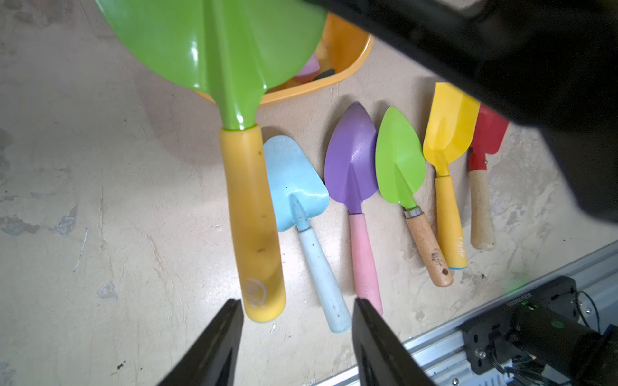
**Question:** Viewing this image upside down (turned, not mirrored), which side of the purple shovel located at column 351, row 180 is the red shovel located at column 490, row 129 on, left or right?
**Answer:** Left

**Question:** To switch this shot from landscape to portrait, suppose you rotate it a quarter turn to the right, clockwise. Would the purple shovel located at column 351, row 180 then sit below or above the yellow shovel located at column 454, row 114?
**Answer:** Above

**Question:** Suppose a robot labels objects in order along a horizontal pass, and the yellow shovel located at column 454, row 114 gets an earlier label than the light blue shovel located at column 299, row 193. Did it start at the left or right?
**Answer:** Right

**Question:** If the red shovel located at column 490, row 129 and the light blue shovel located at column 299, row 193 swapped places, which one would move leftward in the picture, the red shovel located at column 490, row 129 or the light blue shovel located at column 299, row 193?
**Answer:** The red shovel

